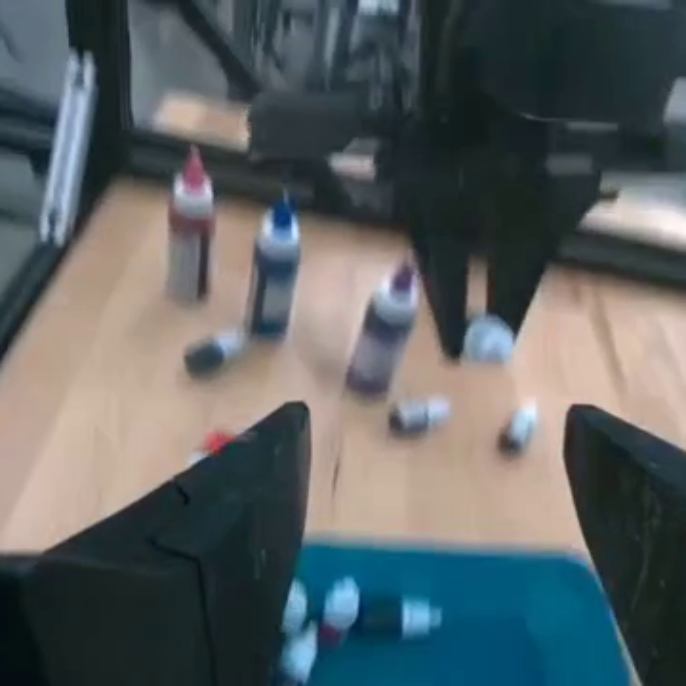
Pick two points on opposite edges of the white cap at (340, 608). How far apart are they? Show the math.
Real size ~ 2.5 cm
Opposite edges: (337, 627), (347, 578)
Apparent size = sqrt((347 - 337)**2 + (627 - 578)**2) = 50 px
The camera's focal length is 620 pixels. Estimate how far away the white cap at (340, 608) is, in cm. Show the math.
Distance = focal length * real size / apparent size = 620 * 2.5 / 50 = 31.0 cm
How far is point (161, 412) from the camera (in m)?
0.41
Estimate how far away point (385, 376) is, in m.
0.45
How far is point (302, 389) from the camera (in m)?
0.46
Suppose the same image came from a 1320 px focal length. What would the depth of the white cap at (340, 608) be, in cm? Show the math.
Distance = focal length * real size / apparent size = 1320 * 2.5 / 50 = 66.0 cm
